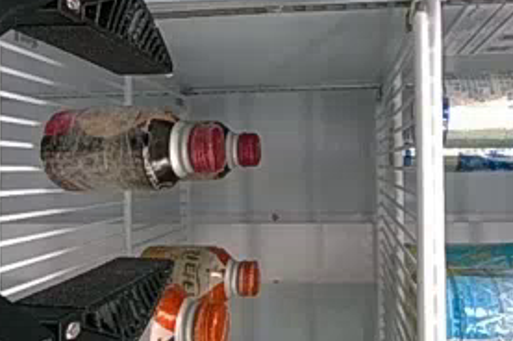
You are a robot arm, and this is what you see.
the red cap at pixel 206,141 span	3.5 cm
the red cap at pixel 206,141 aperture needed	2.4 cm
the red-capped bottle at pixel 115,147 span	13.2 cm
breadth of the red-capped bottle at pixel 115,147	5.9 cm
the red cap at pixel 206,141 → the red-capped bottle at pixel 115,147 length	6.2 cm
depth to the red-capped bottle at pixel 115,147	28.2 cm
